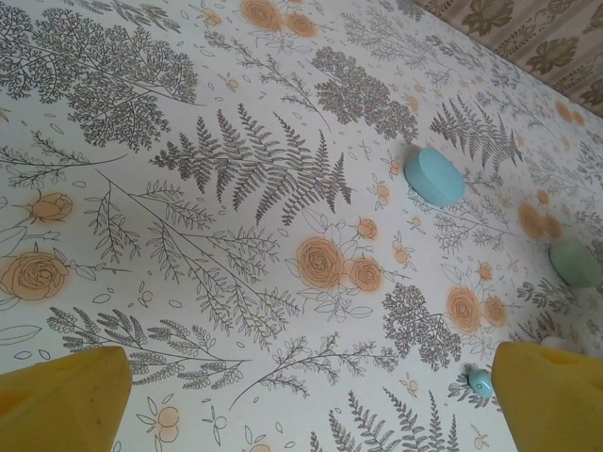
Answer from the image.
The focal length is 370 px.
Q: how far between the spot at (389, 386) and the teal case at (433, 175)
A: ~184 mm
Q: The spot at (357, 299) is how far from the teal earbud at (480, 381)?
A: ~123 mm
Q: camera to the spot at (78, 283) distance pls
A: ~202 mm
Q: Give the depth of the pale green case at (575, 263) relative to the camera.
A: ~395 mm
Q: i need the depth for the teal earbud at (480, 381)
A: ~292 mm
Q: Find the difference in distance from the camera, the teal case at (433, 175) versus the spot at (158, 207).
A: ~97 mm
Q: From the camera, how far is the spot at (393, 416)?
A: ~260 mm
